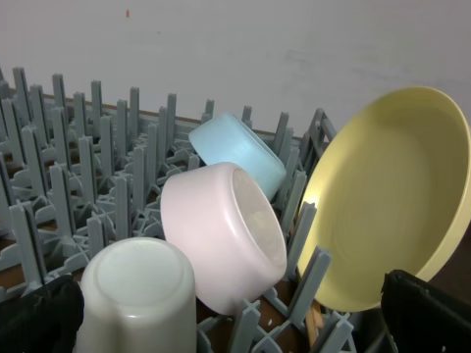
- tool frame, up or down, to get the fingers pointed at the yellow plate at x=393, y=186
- Down.
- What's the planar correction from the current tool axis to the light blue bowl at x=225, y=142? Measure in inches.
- 0.1 inches left; 1.3 inches down.
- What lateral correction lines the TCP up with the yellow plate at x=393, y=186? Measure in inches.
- 5.3 inches right.
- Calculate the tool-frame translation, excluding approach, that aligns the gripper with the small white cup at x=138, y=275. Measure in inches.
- 1.8 inches left; 1.9 inches down.
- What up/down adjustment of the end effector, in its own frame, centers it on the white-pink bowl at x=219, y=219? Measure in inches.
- 1.7 inches down.
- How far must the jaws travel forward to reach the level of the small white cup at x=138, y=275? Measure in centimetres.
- 5.6 centimetres.
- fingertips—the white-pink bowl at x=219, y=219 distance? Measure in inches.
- 4.4 inches.
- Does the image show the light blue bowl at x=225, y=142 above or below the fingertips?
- Above.
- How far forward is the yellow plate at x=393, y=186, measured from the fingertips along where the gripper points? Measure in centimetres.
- 15.7 centimetres.
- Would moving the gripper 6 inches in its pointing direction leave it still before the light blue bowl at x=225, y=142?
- Yes.
